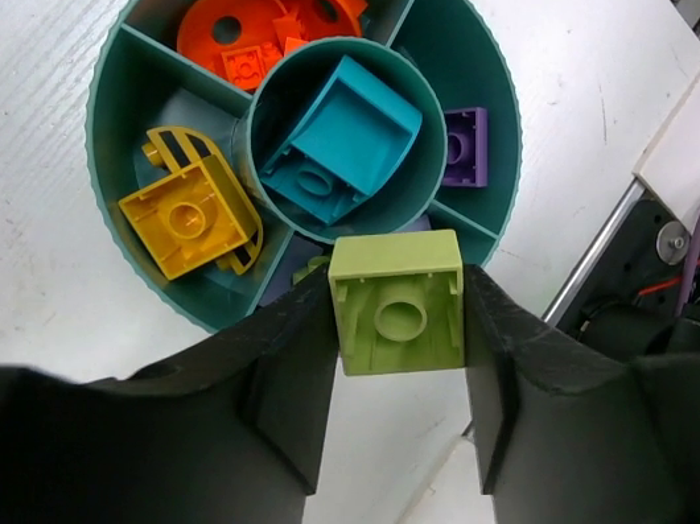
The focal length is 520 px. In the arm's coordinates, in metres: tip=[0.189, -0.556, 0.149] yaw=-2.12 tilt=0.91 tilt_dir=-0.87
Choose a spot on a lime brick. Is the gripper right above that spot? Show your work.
Lime brick: pixel (396, 318)
Going straight down, the gripper lands at: (398, 273)
Gap right in the image ~ -0.006 m
Gap up in the image ~ -0.009 m
Image right, in the arm's axes = (cos(yaw), sin(yaw)) = (cos(-2.12), sin(-2.12)) = (-0.522, -0.853)
Image up, in the arm's axes = (-sin(yaw), cos(yaw)) = (0.853, -0.522)
Move = gap right * image right + gap up * image up = -0.006 * (-0.522, -0.853) + (-0.009) * (0.853, -0.522) = (-0.005, 0.010) m
New position = tip + move = (0.189, -0.556) + (-0.005, 0.010) = (0.184, -0.546) m
Length of the move = sqrt((-0.005)**2 + 0.010**2) = 0.011 m
Lined up (within 0.02 m)? 0.011 < 0.02, so yes
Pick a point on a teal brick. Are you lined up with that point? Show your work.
Teal brick: pixel (338, 144)
Going straight down, the gripper lands at: (398, 273)
Gap right in the image ~ -0.013 m
Gap up in the image ~ 0.039 m
Image right, in the arm's axes = (cos(yaw), sin(yaw)) = (cos(-2.12), sin(-2.12)) = (-0.522, -0.853)
Image up, in the arm's axes = (-sin(yaw), cos(yaw)) = (0.853, -0.522)
Move = gap right * image right + gap up * image up = -0.013 * (-0.522, -0.853) + 0.039 * (0.853, -0.522) = (0.040, -0.009) m
New position = tip + move = (0.189, -0.556) + (0.040, -0.009) = (0.229, -0.565) m
Length of the move = sqrt(0.040**2 + (-0.009)**2) = 0.041 m
Lined up (within 0.02 m)? 0.041 >= 0.02, so no
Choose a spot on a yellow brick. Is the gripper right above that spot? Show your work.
Yellow brick: pixel (190, 217)
Going straight down, the gripper lands at: (398, 273)
Gap right in the image ~ -0.057 m
Gap up in the image ~ 0.015 m
Image right, in the arm's axes = (cos(yaw), sin(yaw)) = (cos(-2.12), sin(-2.12)) = (-0.522, -0.853)
Image up, in the arm's axes = (-sin(yaw), cos(yaw)) = (0.853, -0.522)
Move = gap right * image right + gap up * image up = -0.057 * (-0.522, -0.853) + 0.015 * (0.853, -0.522) = (0.043, 0.041) m
New position = tip + move = (0.189, -0.556) + (0.043, 0.041) = (0.232, -0.515) m
Length of the move = sqrt(0.043**2 + 0.041**2) = 0.059 m
Lined up (within 0.02 m)? 0.059 >= 0.02, so no
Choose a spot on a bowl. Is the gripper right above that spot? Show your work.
Bowl: pixel (455, 38)
Going straight down, the gripper lands at: (398, 273)
Gap right in the image ~ 0.043 m
Gap up in the image ~ 0.086 m
Image right, in the arm's axes = (cos(yaw), sin(yaw)) = (cos(-2.12), sin(-2.12)) = (-0.522, -0.853)
Image up, in the arm's axes = (-sin(yaw), cos(yaw)) = (0.853, -0.522)
Move = gap right * image right + gap up * image up = 0.043 * (-0.522, -0.853) + 0.086 * (0.853, -0.522) = (0.051, -0.082) m
New position = tip + move = (0.189, -0.556) + (0.051, -0.082) = (0.240, -0.638) m
Length of the move = sqrt(0.051**2 + (-0.082)**2) = 0.097 m
Lined up (within 0.02 m)? 0.097 >= 0.02, so no
